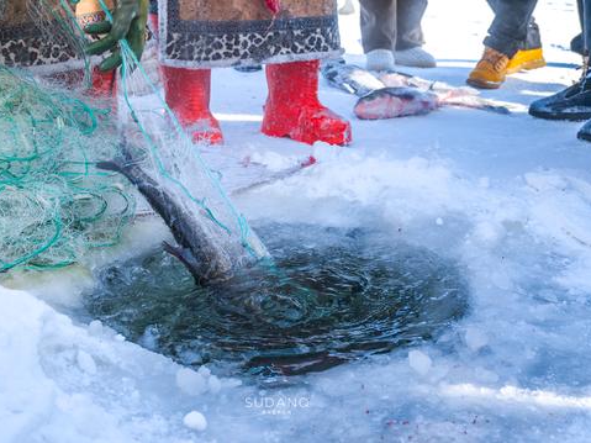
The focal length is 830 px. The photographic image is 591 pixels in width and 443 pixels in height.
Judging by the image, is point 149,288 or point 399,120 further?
point 399,120

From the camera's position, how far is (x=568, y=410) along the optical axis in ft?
5.24

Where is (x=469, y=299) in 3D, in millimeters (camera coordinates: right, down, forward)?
(440, 197, 2107)

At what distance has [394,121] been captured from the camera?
13.1 ft

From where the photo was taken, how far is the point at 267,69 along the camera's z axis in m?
3.70

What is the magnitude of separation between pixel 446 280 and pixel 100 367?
971 millimetres

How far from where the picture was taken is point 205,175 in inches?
94.7

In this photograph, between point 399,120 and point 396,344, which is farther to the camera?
point 399,120

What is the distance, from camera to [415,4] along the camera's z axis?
574cm

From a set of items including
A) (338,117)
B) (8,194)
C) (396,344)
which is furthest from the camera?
(338,117)

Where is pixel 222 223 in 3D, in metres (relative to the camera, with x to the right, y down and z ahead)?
(-0.20, 0.01, 2.28)

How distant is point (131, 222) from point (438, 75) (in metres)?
3.20

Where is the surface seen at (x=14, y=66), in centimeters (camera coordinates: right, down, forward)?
(-93, -52, 275)

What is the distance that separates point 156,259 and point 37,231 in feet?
1.09

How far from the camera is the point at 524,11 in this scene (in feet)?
15.9

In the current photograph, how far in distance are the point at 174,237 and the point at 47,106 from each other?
2.16ft

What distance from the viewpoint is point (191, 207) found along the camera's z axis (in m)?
2.23

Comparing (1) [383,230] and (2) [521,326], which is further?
(1) [383,230]

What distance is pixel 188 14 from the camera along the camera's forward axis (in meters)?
3.19

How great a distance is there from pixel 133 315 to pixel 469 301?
832 mm

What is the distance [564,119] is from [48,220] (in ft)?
8.73

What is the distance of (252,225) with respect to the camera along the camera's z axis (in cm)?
261

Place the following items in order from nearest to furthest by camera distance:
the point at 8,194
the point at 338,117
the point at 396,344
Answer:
the point at 396,344, the point at 8,194, the point at 338,117
